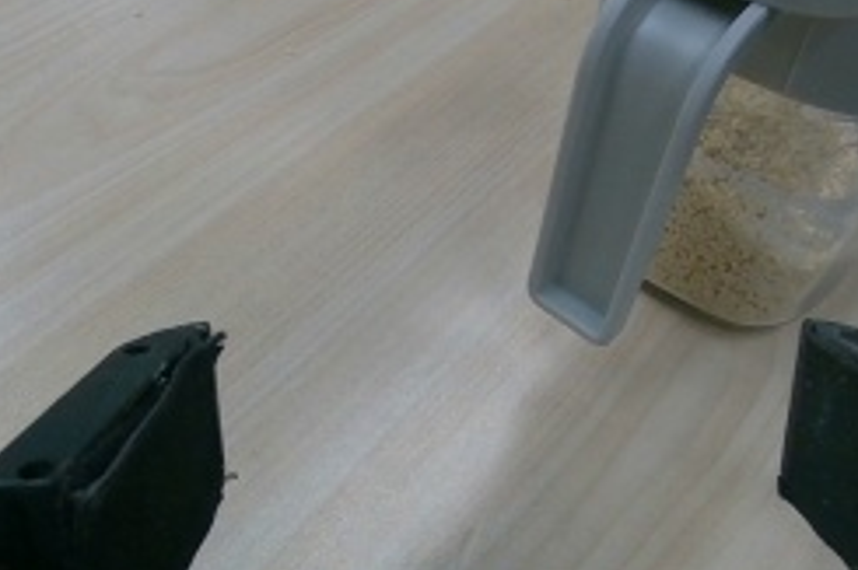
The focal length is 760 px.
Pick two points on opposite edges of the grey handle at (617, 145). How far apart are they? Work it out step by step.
Real size ~ 2.2 cm
Edges: (568, 122), (682, 176)
Apparent size = sqrt((682 - 568)**2 + (176 - 122)**2) = 126 px
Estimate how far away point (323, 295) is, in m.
0.20
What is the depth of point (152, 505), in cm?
7.7
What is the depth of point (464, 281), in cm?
19.9
